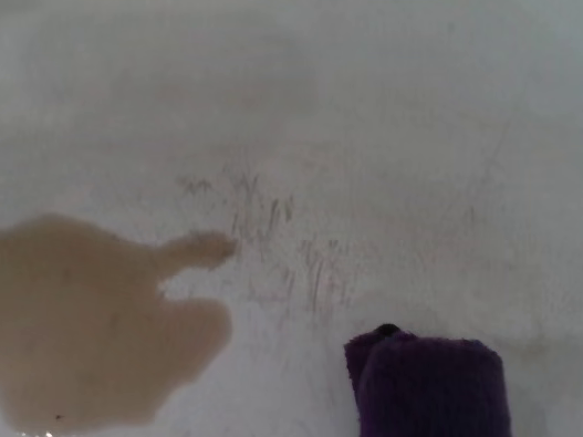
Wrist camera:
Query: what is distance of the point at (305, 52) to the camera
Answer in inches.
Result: ~10.3in.
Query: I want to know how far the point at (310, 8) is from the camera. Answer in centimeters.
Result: ~26.6cm.
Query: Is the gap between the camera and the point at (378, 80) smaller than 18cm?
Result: No.
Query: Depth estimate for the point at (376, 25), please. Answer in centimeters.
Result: ~26.9cm.
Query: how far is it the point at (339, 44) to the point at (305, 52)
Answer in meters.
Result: ~0.014m.
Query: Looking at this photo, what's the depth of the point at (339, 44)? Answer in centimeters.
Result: ~26.4cm.
